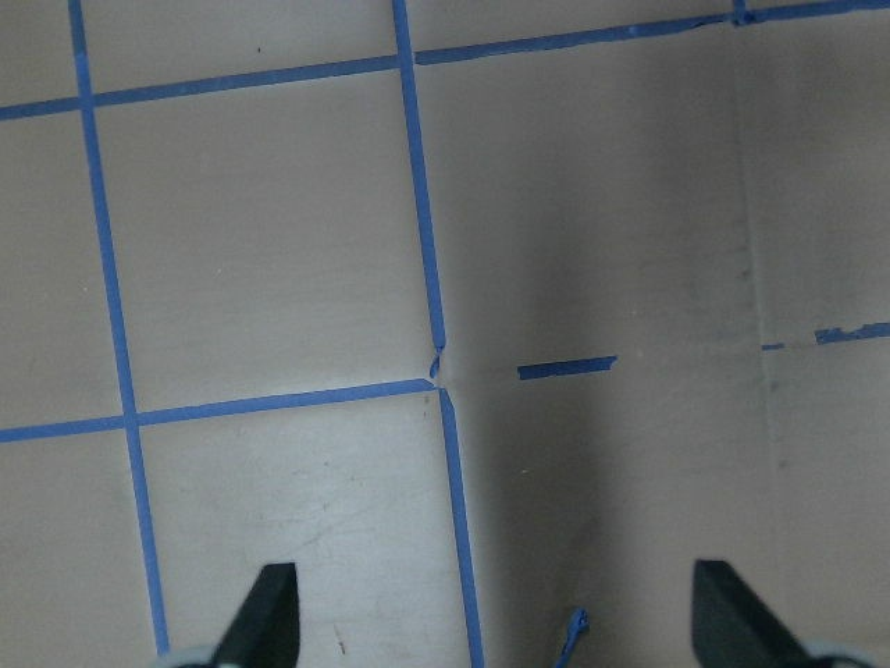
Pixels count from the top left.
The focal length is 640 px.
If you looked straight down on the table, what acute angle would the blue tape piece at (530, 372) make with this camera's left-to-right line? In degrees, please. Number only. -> 7
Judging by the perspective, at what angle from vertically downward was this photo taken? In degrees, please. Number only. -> 3
